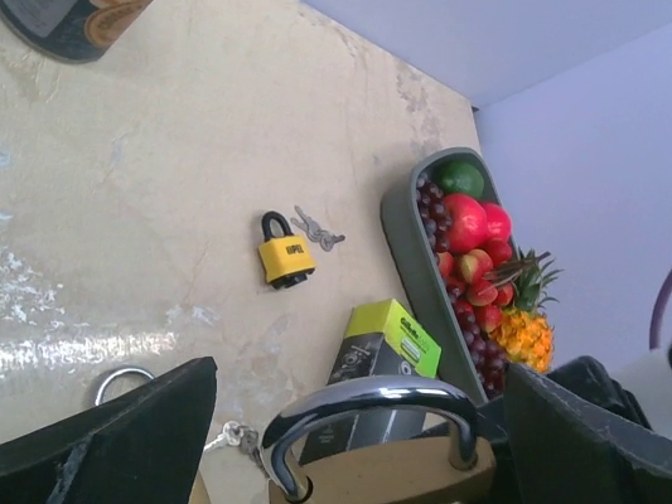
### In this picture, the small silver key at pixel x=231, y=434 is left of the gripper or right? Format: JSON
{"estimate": "left"}

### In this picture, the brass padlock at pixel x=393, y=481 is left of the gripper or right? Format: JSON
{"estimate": "right"}

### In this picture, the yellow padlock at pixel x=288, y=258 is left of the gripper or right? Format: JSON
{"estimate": "left"}

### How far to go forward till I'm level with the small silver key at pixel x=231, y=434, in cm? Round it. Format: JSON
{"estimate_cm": 9}

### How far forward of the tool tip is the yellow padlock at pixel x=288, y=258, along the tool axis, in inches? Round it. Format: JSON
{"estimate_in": 9}

